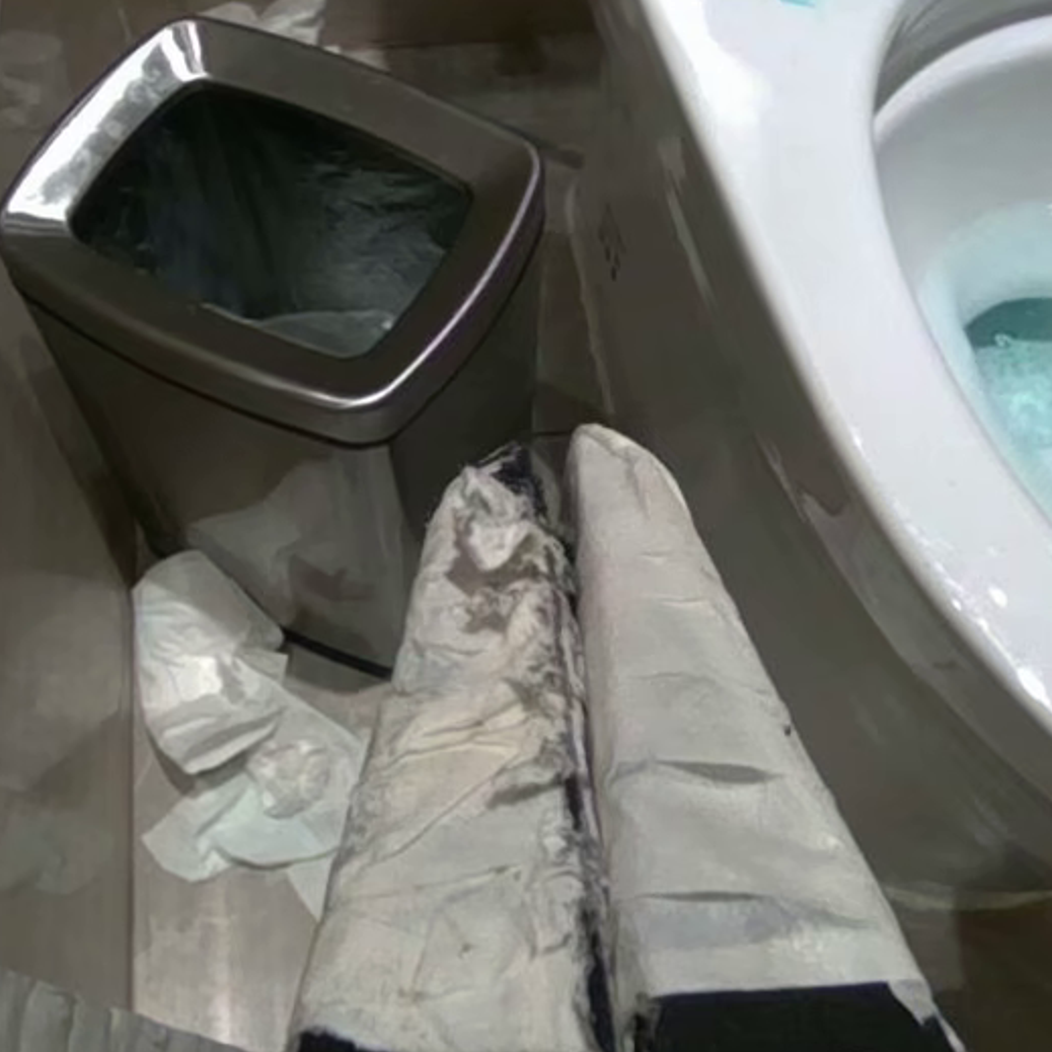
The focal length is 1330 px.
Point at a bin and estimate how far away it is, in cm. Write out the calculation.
Location: (266, 230)
Opposite edges: (142, 526), (400, 81)
Apparent span = √((400 − 142)² + (526 − 81)²) = 514 px
Actual span ≈ 28.8 cm
Distance = focal length × actual span / apparent span = 1330 × 28.8 / 514 = 74.5 cm
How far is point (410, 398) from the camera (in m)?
0.563
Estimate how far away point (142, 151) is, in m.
0.659
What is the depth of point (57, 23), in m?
0.830
